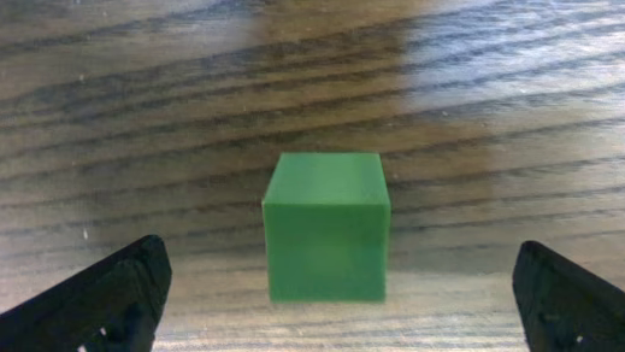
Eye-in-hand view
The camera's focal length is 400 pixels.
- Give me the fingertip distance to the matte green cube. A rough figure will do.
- 3 centimeters
